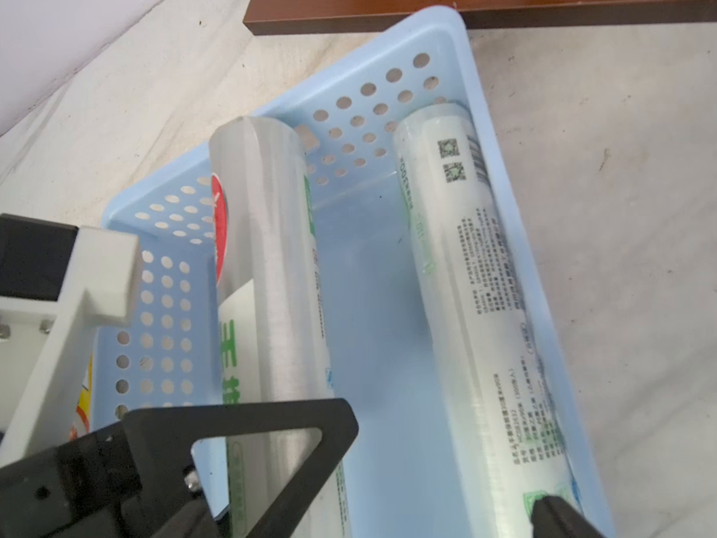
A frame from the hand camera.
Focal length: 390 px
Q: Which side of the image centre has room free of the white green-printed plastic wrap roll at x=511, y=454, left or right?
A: Left
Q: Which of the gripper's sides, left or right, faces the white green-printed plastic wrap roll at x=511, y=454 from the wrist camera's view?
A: Right
